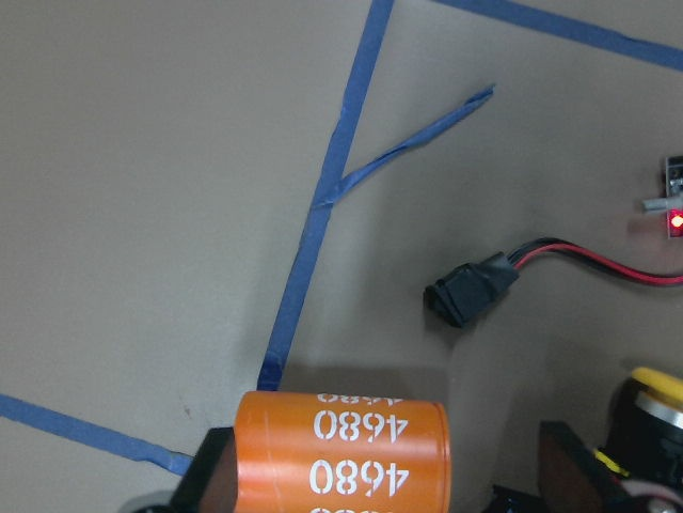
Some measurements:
Query: Need depth of the point at <283, 404> from the camera.
Result: 17.8 cm
Query: How far would I have to move to get from the orange cylinder located at <342, 455> to the point at <480, 36> in a straight line?
Result: 18.8 cm
Query: Tell me how far it is between the point at <374, 205> and the point at <161, 106>.
Result: 10.8 cm
Query: Give me the depth of the orange cylinder located at <342, 455>.
Result: 16.7 cm
Query: How far off is the point at <161, 106> from whoever took this picture?
Result: 22.7 cm
Query: What distance separates the point at <503, 200> from the camera?
Result: 22.4 cm
Query: What's the range from the camera to the point at <374, 205>?
Result: 22.5 cm
Query: In this picture, how far from the camera is the point at <480, 36>?
Result: 22.6 cm
